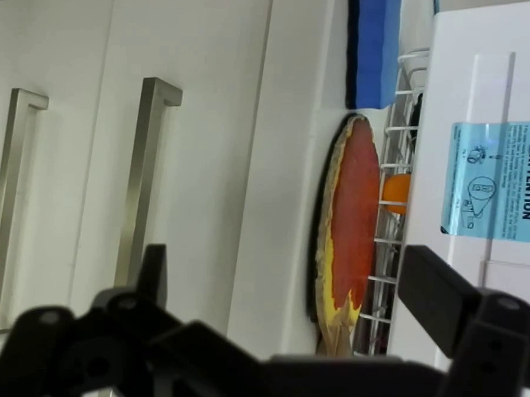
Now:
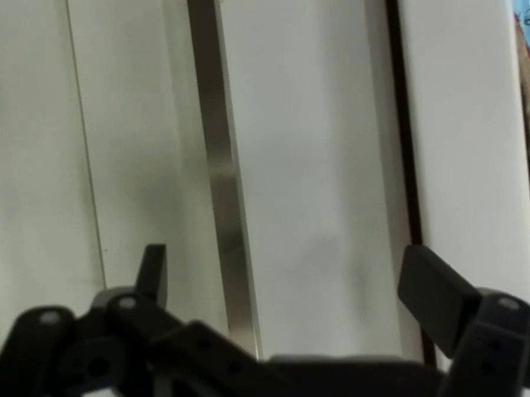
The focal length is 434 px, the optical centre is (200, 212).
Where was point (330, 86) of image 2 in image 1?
[220, 180]
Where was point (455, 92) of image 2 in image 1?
[266, 205]
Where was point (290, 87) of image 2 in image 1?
[200, 174]
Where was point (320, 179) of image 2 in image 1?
[201, 239]
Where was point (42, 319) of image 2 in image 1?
on the gripper
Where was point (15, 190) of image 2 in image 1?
[48, 195]
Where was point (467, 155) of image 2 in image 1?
[262, 247]
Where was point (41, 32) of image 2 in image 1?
[86, 102]
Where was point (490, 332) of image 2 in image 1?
on the gripper
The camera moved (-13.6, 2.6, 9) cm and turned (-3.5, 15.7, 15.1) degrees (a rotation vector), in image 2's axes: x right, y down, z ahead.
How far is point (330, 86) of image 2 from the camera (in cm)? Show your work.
In image 1: (220, 180)
Lens distortion: small
With the camera's turn undone = (220, 180) rotated by (3.5, -15.7, -15.1) degrees = (87, 164)
Parallax in x = 87 - 330 = -243 px
Pixels from centre = 87 - 200 = -113 px
Depth = (focal length × move right - pixels from centre × move ahead) / parallax = (434 × (-13.6) - (-113) × 9) / (-243) = (-5902.4 - (-1017)) / (-243) = -4885.4 / (-243) = 20.1 cm
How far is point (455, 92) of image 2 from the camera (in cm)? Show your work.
In image 1: (266, 205)
Lens distortion: small
With the camera's turn undone = (266, 205) rotated by (3.5, -15.7, -15.1) degrees = (140, 177)
Parallax in x = 140 - 455 = -315 px
Pixels from centre = 140 - 200 = -60 px
Depth = (focal length × move right - pixels from centre × move ahead) / parallax = (434 × (-13.6) - (-60) × 9) / (-315) = (-5902.4 - (-540)) / (-315) = -5362.4 / (-315) = 17.0 cm
